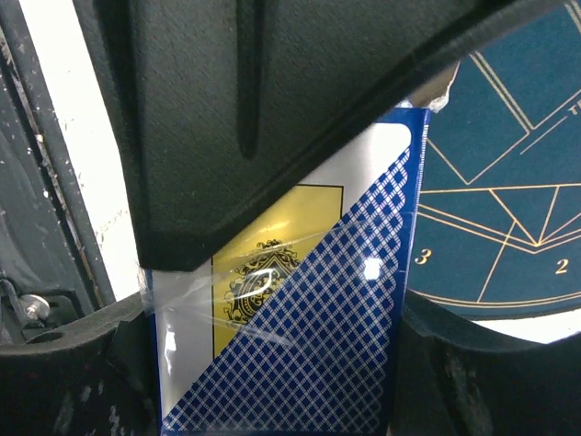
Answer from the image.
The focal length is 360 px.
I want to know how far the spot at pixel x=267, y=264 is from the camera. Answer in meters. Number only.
0.083
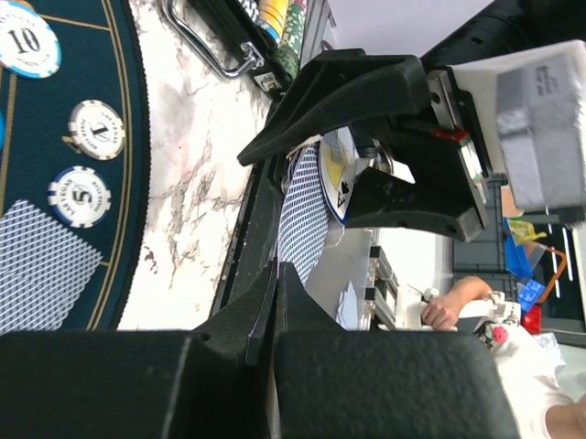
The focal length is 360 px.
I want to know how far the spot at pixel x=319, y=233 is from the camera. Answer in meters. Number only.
0.214
